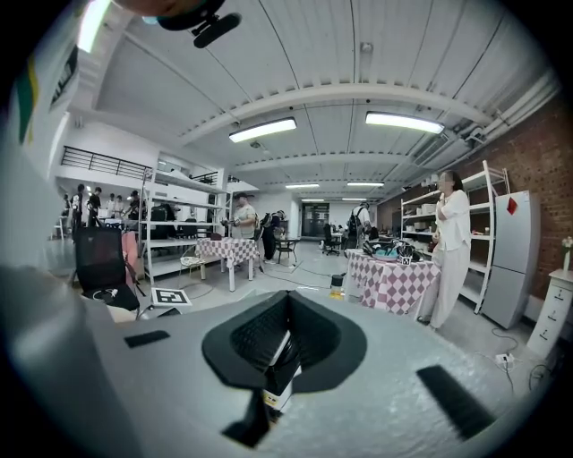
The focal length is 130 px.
In this picture, how far from the camera is pixel 277,254? Roughly is fine. Tell me briefly.
4.1 meters or so.
Say how far pixel 297,117 is from pixel 339,268. Roughly is fine. Answer in a sentence.
They're about 3.2 meters apart.
Looking at this photo, what's the depth of pixel 353,147? Roughly is fine. Answer in a sentence.
The camera is 2.5 meters from pixel 353,147.
Which one is less deep in the scene, pixel 297,117 or pixel 334,268? Answer in a sentence.
The nearer one is pixel 297,117.
